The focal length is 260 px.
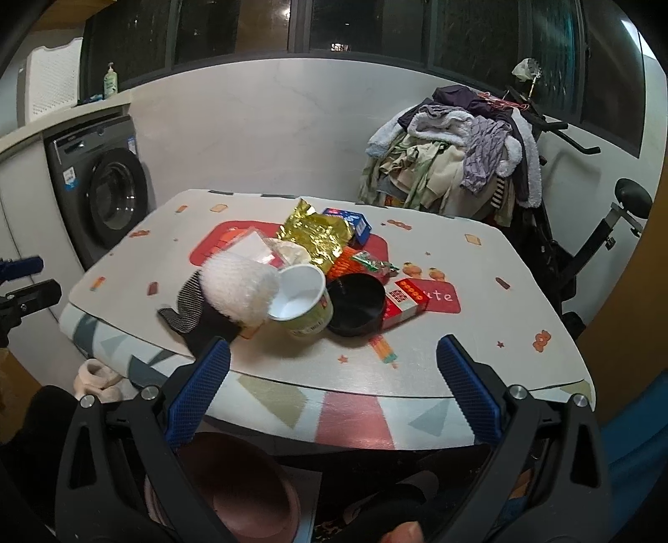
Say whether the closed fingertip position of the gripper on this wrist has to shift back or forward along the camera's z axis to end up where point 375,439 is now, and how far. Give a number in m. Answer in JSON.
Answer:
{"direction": "forward", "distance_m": 0.098}

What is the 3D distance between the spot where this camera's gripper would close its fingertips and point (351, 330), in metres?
0.184

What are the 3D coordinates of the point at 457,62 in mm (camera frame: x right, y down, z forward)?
(762, -1272, 1067)

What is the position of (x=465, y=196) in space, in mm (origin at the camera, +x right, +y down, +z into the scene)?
(449, -244, 777)

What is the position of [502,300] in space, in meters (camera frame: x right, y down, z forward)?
(0.305, 0.059, 0.391)

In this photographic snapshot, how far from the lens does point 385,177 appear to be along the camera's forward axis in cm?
105.4

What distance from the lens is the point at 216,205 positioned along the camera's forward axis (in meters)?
0.629

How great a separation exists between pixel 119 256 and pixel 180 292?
284mm

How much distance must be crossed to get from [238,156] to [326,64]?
2.085 ft

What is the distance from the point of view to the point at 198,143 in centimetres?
107.3

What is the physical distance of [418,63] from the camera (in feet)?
3.532

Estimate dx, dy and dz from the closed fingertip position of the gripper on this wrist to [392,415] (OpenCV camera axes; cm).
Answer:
(6.3, 12.6, 11.5)

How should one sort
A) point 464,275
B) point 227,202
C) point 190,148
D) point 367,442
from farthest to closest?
point 190,148, point 227,202, point 464,275, point 367,442

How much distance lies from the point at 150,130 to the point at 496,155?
62.66 inches

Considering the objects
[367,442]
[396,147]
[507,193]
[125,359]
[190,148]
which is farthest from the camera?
[190,148]

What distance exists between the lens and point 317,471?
1.606ft

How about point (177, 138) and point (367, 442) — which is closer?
point (367, 442)

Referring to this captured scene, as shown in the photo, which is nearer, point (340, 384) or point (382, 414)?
point (382, 414)

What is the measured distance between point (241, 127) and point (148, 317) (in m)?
1.086

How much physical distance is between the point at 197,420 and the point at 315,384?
219 millimetres

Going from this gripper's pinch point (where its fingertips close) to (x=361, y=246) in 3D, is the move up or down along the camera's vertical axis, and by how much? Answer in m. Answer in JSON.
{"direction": "up", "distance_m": 0.078}

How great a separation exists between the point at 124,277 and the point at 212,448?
36.4 centimetres

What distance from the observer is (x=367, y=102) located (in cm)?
107.0

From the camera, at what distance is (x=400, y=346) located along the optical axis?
316 millimetres

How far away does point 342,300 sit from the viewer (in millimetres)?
343

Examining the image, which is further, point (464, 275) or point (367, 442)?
point (464, 275)

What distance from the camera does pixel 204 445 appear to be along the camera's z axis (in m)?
0.328
